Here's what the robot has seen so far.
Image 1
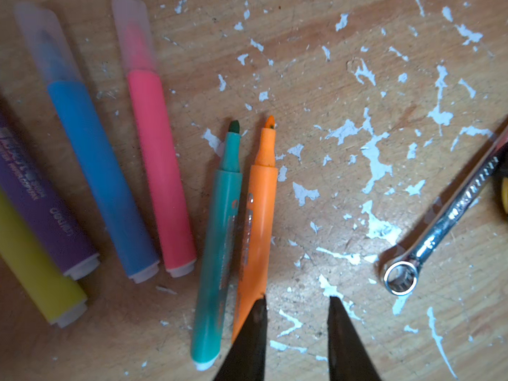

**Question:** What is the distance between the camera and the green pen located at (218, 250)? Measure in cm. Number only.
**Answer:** 13.3

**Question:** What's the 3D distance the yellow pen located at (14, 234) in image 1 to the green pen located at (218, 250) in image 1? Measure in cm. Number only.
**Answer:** 9.2

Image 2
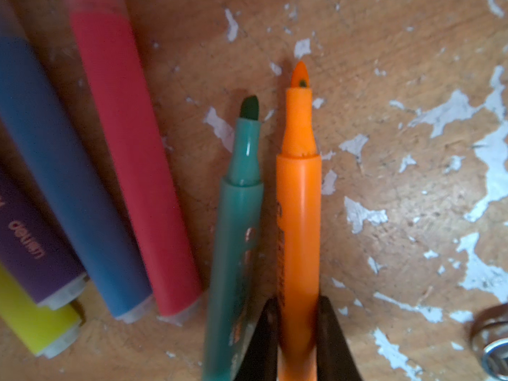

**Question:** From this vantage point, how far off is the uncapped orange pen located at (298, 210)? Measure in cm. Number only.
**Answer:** 7.4

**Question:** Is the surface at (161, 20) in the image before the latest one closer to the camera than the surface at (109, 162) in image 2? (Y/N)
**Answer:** N

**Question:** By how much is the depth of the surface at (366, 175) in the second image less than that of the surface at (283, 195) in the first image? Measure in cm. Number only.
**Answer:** 6.2

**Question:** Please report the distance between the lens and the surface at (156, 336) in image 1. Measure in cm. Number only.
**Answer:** 15.0

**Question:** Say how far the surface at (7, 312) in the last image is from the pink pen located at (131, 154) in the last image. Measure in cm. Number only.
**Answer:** 7.7

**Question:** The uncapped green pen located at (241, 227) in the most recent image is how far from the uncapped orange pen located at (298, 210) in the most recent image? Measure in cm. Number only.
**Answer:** 2.1

